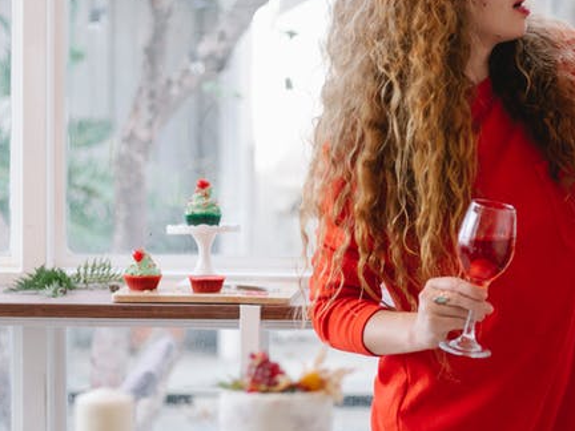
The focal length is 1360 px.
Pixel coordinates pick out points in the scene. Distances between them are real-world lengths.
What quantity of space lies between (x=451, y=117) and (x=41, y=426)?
193 centimetres

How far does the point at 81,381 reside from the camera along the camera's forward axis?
11.9 ft

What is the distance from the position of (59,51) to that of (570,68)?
6.10 ft

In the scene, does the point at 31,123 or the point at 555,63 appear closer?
the point at 555,63

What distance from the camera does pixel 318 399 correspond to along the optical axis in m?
1.24

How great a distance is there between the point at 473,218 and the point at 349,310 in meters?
0.47

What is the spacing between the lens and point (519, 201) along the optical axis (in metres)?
1.94

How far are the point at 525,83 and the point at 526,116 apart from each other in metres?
0.06

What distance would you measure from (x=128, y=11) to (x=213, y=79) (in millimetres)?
280

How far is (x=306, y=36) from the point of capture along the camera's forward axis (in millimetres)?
3541

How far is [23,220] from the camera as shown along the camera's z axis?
3.54 meters

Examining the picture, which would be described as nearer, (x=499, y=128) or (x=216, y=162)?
(x=499, y=128)

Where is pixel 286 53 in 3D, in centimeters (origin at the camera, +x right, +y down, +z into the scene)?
(0, -42, 354)

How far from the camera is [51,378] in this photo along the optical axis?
3.56m

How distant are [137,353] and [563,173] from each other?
1904 mm

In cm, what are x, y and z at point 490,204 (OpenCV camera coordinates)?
(22, -1, 149)

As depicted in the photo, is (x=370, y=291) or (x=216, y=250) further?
(x=216, y=250)

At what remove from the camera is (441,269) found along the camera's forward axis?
6.38ft

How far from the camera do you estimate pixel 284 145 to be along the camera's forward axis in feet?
11.6

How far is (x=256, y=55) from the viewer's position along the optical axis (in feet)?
11.6

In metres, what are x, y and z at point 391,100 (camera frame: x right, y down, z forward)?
(0.15, -0.17, 2.01)
